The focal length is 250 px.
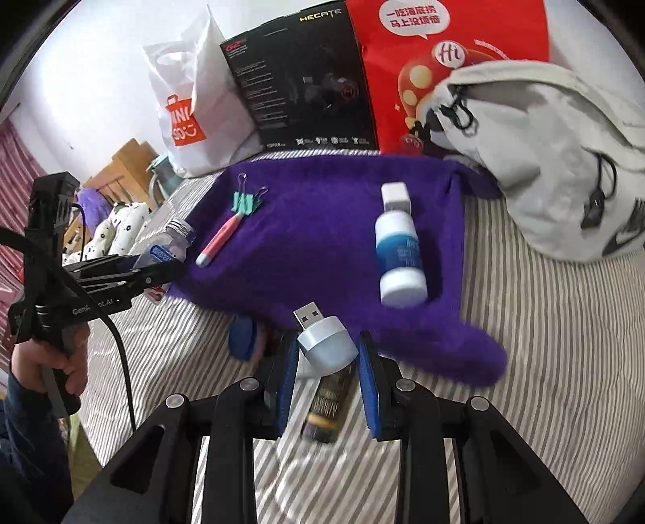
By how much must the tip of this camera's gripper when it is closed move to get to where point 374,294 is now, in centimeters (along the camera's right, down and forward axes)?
(3.8, -2.0, 7.6)

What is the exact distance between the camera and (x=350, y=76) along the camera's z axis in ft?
0.806

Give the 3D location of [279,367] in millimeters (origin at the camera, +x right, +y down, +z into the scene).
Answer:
(-18, 35, 87)

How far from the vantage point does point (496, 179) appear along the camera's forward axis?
0.218m

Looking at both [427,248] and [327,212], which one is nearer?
[427,248]

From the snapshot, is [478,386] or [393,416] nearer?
[393,416]

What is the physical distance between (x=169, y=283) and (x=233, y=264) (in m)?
0.088

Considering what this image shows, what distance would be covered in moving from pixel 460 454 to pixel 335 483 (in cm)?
12.9

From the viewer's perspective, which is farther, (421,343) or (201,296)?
(201,296)

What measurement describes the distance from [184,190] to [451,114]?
503 mm

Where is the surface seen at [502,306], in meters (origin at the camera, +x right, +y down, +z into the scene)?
(0.149, 0.027, 0.173)

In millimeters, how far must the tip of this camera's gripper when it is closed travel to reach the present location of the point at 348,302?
81

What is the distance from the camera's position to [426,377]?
161 mm

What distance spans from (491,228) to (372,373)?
22.1 cm

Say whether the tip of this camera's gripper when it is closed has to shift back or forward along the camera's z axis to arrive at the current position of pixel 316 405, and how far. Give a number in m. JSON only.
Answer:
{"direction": "forward", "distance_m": 0.034}

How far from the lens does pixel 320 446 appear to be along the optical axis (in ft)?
0.500

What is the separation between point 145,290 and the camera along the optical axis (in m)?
0.176

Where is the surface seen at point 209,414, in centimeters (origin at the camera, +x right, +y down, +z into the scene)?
(-3.9, 4.6, 6.6)

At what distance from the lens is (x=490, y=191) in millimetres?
225

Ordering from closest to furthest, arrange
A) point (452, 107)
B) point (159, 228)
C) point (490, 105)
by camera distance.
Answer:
point (490, 105) → point (452, 107) → point (159, 228)

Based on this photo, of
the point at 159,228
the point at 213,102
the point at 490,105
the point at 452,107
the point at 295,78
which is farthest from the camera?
the point at 159,228

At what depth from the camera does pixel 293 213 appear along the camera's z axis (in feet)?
0.953

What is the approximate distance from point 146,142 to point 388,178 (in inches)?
36.61

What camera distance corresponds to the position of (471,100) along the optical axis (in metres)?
0.151

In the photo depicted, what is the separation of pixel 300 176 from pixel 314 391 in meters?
0.261

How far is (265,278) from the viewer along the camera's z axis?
0.808 ft

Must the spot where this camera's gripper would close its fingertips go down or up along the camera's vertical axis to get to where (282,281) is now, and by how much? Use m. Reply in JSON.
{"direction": "up", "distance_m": 0.030}
